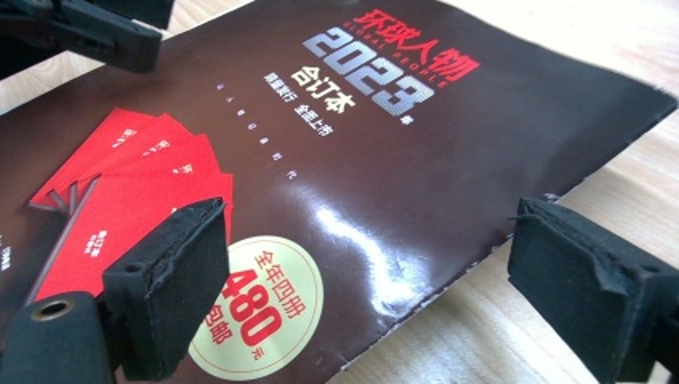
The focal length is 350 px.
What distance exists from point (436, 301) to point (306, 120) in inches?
3.59

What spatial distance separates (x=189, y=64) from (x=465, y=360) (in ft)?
0.637

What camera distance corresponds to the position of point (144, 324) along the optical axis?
0.190 ft

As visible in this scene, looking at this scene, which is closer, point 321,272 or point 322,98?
point 321,272

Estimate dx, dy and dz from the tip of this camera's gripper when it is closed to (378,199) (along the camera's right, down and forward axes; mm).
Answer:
(5, -4, 9)

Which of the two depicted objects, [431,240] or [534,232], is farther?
[431,240]

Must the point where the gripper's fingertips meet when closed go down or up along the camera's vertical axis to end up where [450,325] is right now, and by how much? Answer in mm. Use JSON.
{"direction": "down", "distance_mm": 43}

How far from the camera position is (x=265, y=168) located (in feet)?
0.452

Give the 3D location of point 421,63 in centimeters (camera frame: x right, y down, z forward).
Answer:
(3.9, -6.0, 16.2)

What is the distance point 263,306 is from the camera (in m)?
0.105

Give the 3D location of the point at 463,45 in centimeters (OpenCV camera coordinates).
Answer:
(6.0, -7.0, 16.5)

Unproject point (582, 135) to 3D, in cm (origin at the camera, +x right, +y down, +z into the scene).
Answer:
(8.8, -2.0, 12.4)

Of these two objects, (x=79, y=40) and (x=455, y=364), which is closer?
(x=455, y=364)

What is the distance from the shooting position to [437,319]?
0.130 metres

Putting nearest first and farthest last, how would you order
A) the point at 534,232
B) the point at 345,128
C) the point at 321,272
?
the point at 534,232 < the point at 321,272 < the point at 345,128

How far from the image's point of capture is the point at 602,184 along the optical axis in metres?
0.152

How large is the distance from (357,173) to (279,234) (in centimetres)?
3.6

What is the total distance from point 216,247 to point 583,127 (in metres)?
0.132

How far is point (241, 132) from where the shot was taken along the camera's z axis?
15.3 cm

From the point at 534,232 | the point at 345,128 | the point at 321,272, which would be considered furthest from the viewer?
the point at 345,128

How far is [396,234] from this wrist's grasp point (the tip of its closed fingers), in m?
0.012

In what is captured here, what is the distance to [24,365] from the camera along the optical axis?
45mm

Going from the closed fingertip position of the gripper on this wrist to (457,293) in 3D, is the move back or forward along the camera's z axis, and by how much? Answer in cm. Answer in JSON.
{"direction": "forward", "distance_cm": 2.3}

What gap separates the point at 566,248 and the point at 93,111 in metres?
0.212

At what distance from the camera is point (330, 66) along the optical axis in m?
0.171

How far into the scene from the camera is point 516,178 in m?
0.118

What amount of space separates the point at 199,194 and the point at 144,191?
25 mm
